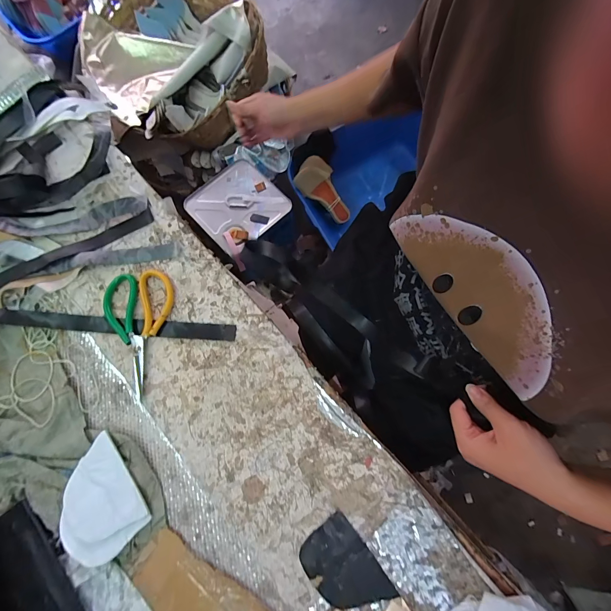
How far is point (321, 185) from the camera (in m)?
1.102
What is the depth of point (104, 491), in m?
0.410
